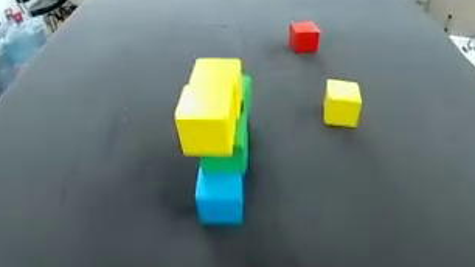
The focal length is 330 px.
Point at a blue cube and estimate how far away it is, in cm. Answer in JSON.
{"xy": [219, 194], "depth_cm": 21.2}
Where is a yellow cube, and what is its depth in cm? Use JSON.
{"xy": [343, 98], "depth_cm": 28.0}
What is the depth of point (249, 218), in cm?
23.5
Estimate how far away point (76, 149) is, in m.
0.281
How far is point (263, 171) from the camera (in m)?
0.264
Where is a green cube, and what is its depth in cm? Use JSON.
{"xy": [208, 165], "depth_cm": 21.8}
